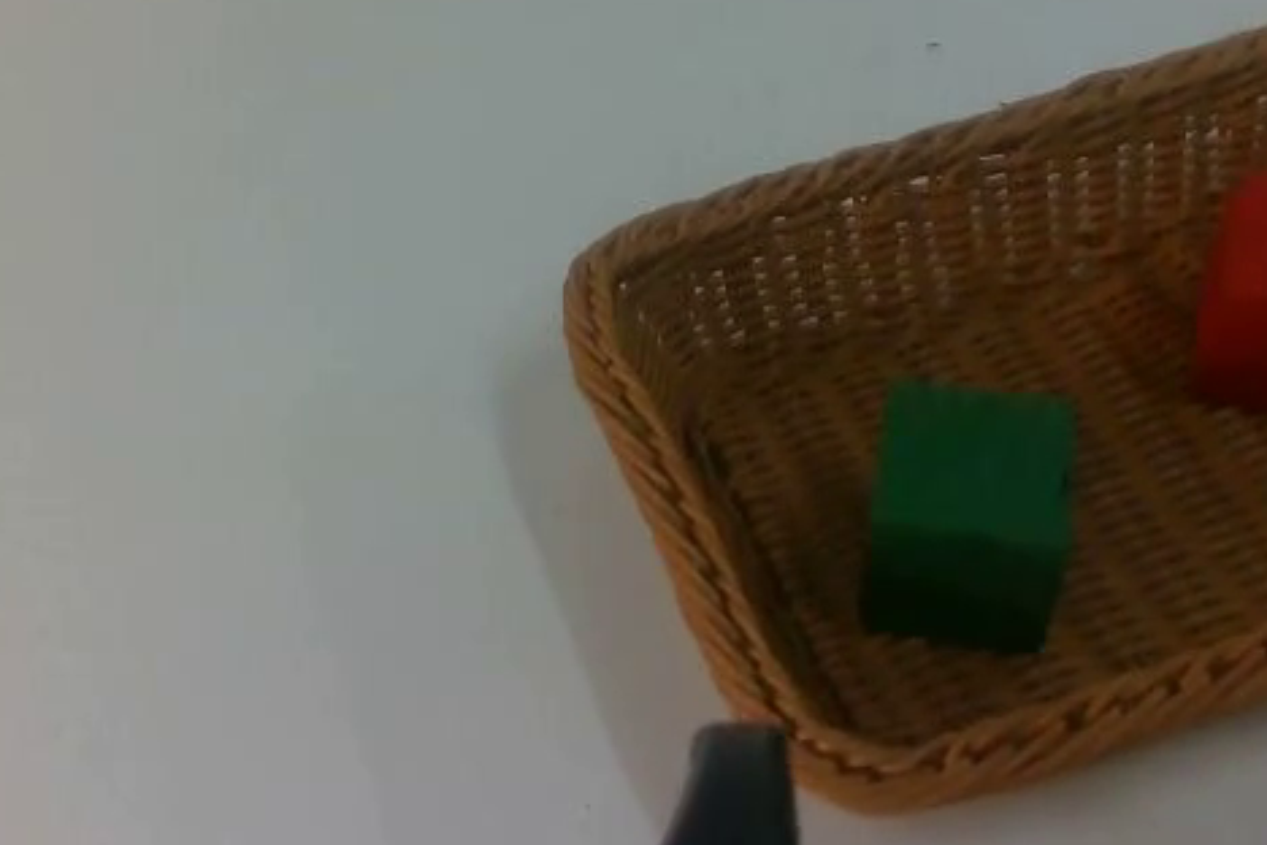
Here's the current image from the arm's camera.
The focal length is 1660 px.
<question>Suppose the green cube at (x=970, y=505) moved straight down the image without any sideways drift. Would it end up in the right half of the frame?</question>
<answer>Yes.</answer>
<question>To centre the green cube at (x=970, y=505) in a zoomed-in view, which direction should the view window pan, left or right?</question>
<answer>Right.</answer>
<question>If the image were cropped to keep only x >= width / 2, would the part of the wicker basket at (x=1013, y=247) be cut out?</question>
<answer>No.</answer>
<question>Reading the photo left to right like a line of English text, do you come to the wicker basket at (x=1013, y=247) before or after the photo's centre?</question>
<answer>After.</answer>
